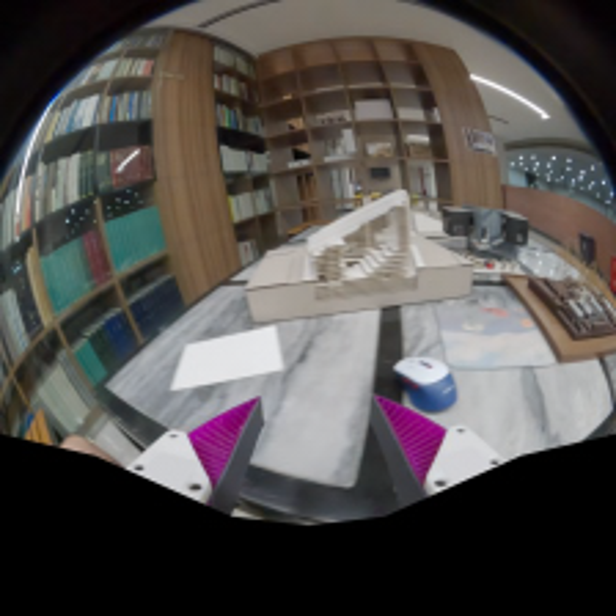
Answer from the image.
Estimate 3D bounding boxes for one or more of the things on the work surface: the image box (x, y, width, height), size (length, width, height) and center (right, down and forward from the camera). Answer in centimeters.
blue and white computer mouse: [393, 358, 63, 54]; [8.9, 5.9, 3.7]; [16.3, 10.6, 29.3] cm

